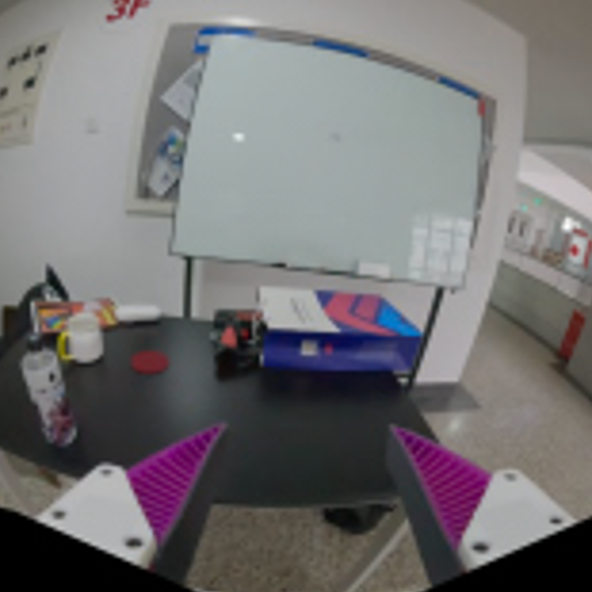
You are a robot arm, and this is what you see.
(1) Locate the dark table and estimate the distance from the camera (metres).
Solution: (x=265, y=406), 0.6 m
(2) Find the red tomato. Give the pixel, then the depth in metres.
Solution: not in the image
(3) Point to the large whiteboard.
Solution: (x=330, y=154)
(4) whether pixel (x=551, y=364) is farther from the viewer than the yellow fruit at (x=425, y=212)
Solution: yellow fruit not found
